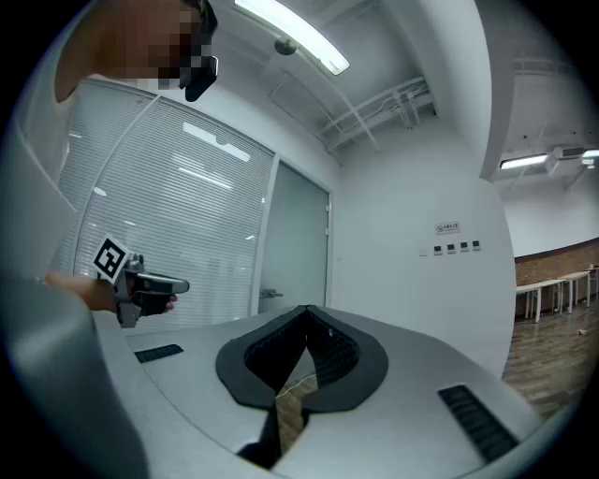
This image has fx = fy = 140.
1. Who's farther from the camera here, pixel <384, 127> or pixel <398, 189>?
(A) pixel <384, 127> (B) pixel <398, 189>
(A) pixel <384, 127>
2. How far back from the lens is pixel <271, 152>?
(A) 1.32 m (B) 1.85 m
(A) 1.32 m
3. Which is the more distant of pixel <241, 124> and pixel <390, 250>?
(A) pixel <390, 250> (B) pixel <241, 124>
(A) pixel <390, 250>
